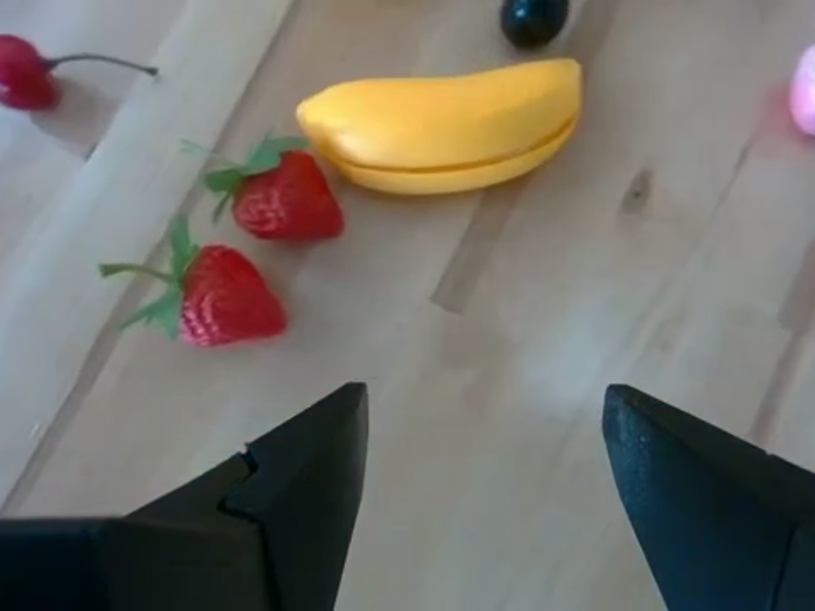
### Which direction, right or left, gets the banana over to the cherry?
left

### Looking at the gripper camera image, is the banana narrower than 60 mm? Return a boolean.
True

